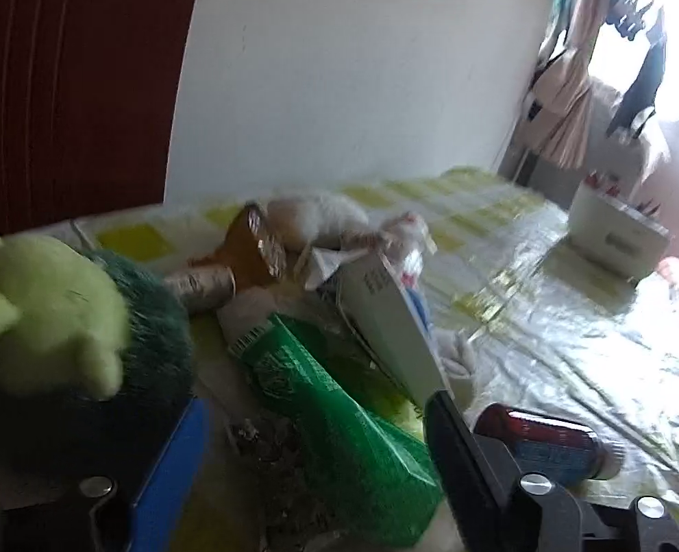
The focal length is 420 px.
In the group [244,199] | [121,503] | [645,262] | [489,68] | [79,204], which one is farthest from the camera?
[489,68]

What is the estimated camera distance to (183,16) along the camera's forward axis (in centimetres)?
32.4

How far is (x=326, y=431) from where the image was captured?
14.2 cm

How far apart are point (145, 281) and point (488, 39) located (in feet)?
4.126

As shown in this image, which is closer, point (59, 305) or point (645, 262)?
point (59, 305)

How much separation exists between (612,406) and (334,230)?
30.9cm

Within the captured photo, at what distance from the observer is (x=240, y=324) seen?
0.255 metres

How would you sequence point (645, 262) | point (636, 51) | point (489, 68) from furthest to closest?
1. point (636, 51)
2. point (489, 68)
3. point (645, 262)

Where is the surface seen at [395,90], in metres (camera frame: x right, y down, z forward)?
(0.130, -0.418, 0.885)

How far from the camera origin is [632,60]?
1.478 m

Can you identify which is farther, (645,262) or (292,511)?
(645,262)

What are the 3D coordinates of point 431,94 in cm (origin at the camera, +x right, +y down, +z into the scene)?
(23.8, -46.6, 99.6)

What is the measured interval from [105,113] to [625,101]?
6.618 ft

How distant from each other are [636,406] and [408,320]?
32.3cm

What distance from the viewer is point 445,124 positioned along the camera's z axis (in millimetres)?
1134

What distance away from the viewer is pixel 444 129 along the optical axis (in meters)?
1.140

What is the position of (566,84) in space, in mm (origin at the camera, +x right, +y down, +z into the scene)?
(926, -781, 1403)

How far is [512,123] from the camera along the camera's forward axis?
1.533 meters

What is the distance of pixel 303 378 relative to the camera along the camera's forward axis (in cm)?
14.9

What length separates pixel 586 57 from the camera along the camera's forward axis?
4.467ft

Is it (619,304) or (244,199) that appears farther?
(619,304)

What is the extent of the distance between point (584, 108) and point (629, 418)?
5.360 ft

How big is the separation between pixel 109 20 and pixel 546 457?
46.0 cm
